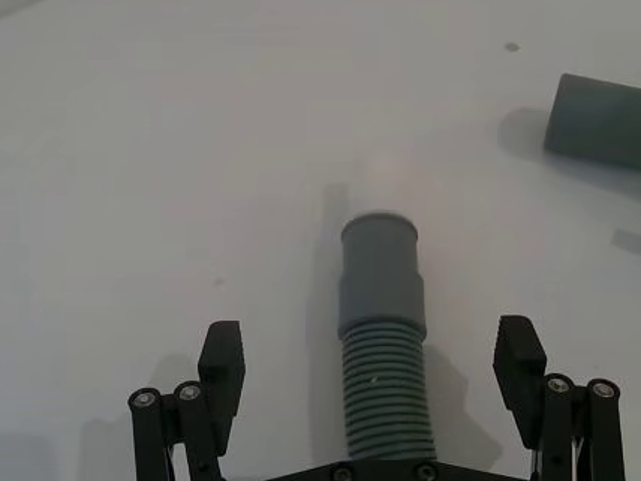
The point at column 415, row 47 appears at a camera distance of 26.1 centimeters.
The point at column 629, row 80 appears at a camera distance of 24.9 centimeters.
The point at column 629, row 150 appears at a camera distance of 21.2 centimeters.
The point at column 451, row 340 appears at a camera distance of 18.7 centimeters.
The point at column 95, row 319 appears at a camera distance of 21.0 centimeters.
